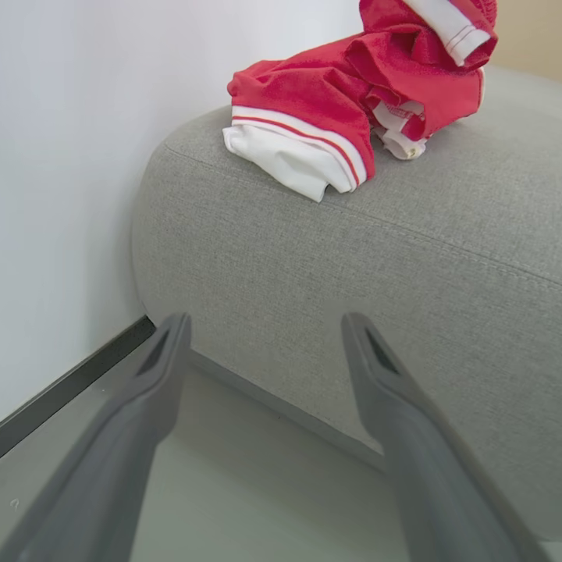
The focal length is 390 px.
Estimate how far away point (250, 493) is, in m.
0.432
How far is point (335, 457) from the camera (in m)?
0.477
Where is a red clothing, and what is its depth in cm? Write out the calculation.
Pixel: (336, 101)
Endpoints: (341, 40), (411, 159)
Size in the image = √((411 − 341)² + (159 − 40)²) = 138 px
Physical size ≈ 11.2 cm
Distance from the camera = focal length × physical size / size in the image = 390 × 11.2 / 138 = 31.7 cm
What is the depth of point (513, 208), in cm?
27.8
